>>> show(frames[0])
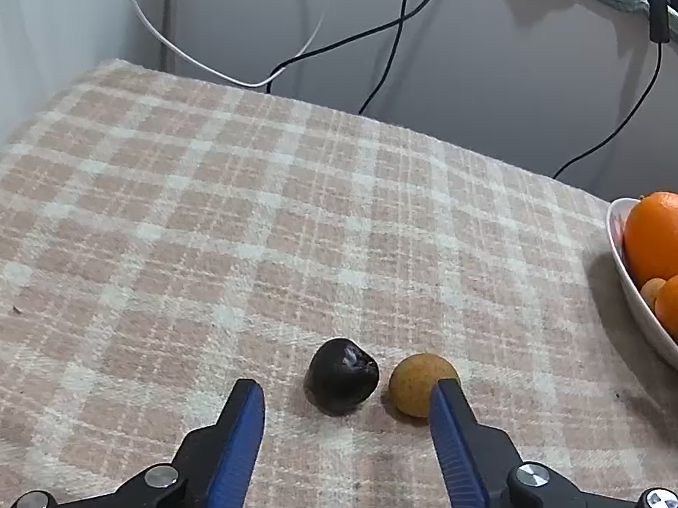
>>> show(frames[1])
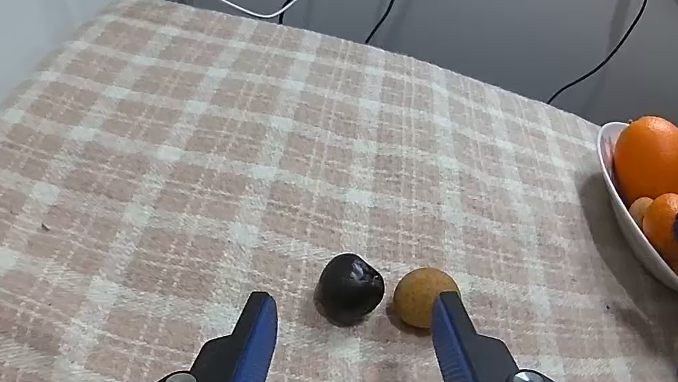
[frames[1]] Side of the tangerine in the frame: right.
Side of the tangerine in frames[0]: right.
